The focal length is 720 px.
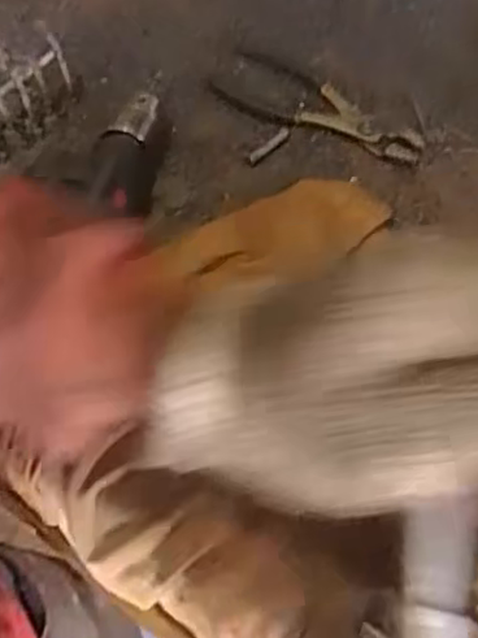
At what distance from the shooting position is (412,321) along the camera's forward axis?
188 millimetres

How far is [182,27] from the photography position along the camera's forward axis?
2.176ft

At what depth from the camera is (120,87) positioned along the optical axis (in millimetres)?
630

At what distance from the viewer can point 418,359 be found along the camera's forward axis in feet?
0.626

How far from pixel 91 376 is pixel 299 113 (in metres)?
0.379

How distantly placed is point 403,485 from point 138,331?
4.19 inches

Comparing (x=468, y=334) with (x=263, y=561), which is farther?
(x=263, y=561)

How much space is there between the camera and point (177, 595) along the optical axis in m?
0.439

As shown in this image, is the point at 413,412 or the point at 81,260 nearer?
the point at 413,412

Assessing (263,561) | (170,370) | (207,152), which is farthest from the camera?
(207,152)

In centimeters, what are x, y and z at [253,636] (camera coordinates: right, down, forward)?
(1.0, 16.4, 42.4)

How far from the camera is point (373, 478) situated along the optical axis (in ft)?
0.640

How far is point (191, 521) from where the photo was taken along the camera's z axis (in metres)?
0.428

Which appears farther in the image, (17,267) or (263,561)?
(263,561)

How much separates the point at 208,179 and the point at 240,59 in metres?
0.125

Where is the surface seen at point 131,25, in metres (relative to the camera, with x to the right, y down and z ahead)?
(-0.106, -0.288, 0.679)

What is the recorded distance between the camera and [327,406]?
19.5 centimetres

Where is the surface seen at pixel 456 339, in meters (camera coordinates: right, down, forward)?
(0.056, 0.005, 0.186)

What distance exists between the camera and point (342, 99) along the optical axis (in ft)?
1.925

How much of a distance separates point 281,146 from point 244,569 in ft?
1.051

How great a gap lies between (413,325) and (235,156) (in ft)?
1.371

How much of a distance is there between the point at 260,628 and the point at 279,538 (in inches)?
1.93

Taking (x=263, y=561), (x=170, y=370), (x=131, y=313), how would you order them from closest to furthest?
(x=170, y=370) → (x=131, y=313) → (x=263, y=561)
